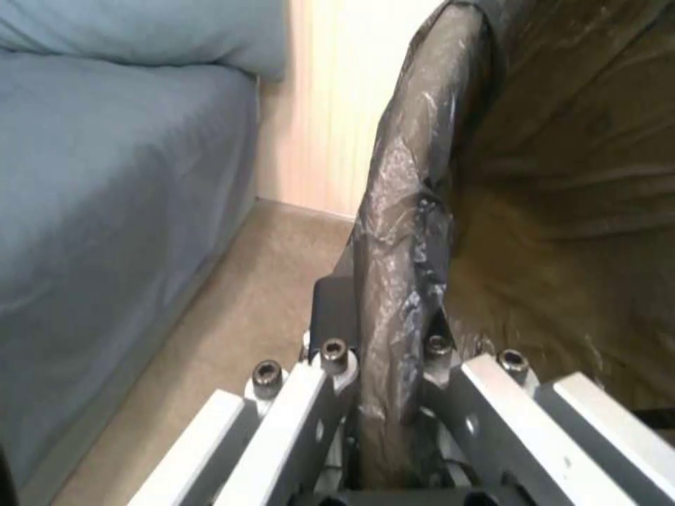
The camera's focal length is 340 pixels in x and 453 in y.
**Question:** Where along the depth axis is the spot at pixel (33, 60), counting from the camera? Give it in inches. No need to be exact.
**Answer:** 24 inches

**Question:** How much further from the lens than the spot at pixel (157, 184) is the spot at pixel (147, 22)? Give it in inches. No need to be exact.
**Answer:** 5 inches

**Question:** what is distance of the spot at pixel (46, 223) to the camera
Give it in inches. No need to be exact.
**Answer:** 13 inches

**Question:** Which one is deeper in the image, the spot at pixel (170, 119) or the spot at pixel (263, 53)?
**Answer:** The spot at pixel (263, 53)

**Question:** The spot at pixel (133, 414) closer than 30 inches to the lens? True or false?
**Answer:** True

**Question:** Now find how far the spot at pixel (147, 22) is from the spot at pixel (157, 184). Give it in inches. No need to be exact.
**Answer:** 11 inches

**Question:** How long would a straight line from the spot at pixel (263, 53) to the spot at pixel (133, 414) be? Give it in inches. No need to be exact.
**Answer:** 21 inches

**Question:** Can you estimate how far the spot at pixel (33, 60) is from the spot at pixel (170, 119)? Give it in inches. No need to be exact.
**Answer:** 13 inches

